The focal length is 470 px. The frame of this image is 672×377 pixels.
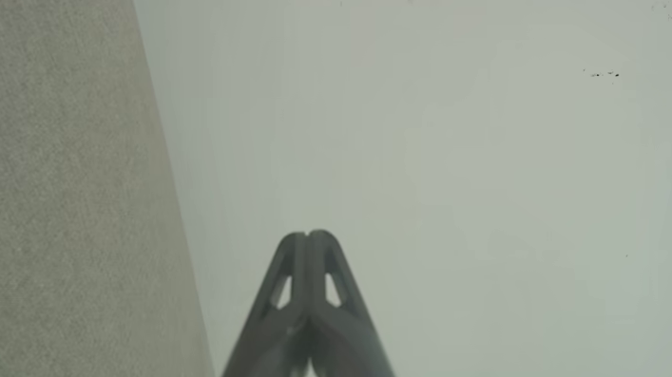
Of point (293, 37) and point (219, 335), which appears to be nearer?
point (293, 37)

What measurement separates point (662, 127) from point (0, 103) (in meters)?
0.71

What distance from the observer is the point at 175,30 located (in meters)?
0.55

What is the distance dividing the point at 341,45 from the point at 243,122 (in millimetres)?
159

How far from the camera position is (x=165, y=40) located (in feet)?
1.81

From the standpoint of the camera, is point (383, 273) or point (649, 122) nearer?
point (649, 122)

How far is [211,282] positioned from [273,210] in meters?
0.17

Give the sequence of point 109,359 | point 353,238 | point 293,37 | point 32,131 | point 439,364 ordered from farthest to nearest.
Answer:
point 439,364 → point 353,238 → point 293,37 → point 109,359 → point 32,131

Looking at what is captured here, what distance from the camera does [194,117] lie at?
600 millimetres

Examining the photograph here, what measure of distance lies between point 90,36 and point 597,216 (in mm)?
685

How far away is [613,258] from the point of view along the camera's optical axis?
2.378 feet

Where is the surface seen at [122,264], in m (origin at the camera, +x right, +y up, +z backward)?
(-0.136, -0.048, -0.288)

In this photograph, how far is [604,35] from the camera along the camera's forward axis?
0.56 m

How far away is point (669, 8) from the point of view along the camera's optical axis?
1.769ft

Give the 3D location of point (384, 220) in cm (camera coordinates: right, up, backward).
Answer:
(7.0, -4.9, -68.8)

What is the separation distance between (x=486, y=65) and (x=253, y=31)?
285mm

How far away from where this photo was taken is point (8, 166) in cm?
19.0

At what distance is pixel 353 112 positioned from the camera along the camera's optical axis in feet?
1.98

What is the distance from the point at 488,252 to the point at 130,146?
56.9 cm

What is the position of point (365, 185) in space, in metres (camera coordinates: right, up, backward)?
(0.040, 0.003, -0.657)

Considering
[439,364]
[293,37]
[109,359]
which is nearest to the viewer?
[109,359]

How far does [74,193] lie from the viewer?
237 mm

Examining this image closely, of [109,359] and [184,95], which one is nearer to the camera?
[109,359]
